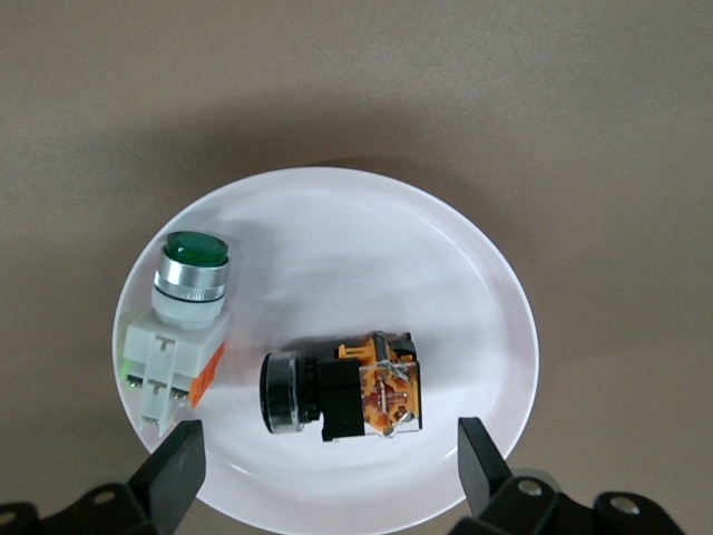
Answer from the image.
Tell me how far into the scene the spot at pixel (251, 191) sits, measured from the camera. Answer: 17.6 cm
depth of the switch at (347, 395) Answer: 18.2 cm
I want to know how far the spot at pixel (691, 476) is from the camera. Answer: 22.7 cm
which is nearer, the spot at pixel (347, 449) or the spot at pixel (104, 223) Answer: the spot at pixel (104, 223)
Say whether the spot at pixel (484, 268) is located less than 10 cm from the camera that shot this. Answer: no
